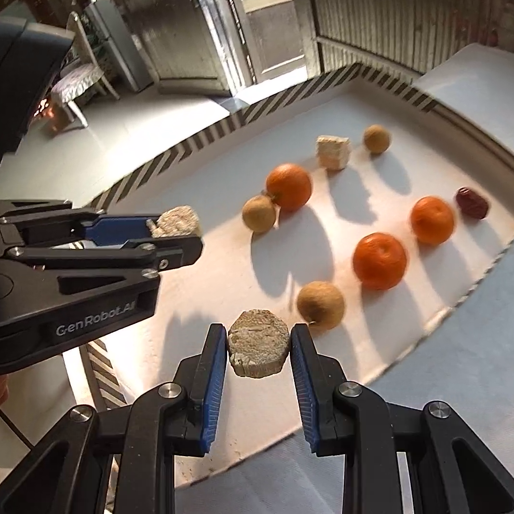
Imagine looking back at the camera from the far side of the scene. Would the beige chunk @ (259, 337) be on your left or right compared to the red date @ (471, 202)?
right

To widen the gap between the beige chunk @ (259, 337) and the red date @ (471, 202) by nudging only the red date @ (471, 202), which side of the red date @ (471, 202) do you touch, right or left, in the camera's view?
left

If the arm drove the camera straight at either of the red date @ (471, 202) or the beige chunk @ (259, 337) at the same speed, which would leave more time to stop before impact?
the red date

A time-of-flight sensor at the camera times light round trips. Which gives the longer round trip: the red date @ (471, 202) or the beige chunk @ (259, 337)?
the red date

